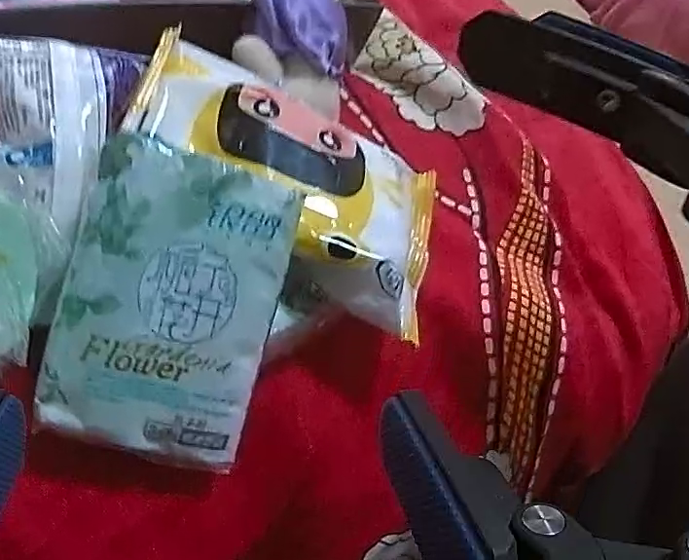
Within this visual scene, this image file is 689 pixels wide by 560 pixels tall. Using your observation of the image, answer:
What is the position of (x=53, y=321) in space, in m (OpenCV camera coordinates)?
(-0.072, 0.011, 0.137)

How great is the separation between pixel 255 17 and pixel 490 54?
0.404 feet

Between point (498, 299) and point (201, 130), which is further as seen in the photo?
point (498, 299)

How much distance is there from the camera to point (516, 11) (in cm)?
51.0

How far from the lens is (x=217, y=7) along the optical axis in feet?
0.736

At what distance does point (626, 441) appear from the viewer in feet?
0.993

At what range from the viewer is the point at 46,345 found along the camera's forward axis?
0.444 feet

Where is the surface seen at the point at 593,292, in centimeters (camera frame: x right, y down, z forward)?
(13.7, 0.8, 30.8)

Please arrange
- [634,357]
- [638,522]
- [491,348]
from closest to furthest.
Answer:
[491,348] < [638,522] < [634,357]

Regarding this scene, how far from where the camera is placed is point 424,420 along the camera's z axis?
11.0cm

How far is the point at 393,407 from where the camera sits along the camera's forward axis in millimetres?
115

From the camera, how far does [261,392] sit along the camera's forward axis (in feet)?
0.591

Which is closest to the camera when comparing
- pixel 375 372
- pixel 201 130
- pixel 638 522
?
pixel 201 130

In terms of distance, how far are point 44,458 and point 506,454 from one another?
17.3 cm

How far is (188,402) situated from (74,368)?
0.097 ft

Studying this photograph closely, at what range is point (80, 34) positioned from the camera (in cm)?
19.6

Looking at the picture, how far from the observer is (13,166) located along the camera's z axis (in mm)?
152

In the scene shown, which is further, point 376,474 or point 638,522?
point 638,522

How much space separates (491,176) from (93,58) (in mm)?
194

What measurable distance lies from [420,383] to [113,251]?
12.2 centimetres

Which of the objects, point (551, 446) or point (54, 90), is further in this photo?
point (551, 446)

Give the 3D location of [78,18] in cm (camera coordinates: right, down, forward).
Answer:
(-9.5, -9.7, 19.1)

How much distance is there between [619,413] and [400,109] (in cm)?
19.6
